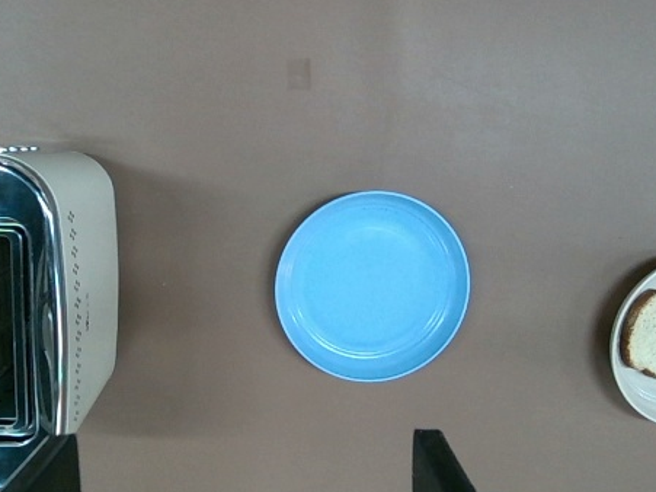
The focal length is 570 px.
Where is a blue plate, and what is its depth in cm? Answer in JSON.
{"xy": [373, 284], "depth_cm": 58.4}
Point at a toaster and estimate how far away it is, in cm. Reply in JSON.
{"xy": [16, 221], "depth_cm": 38.0}
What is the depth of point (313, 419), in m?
0.612
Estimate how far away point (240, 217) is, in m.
0.573
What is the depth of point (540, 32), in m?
0.561
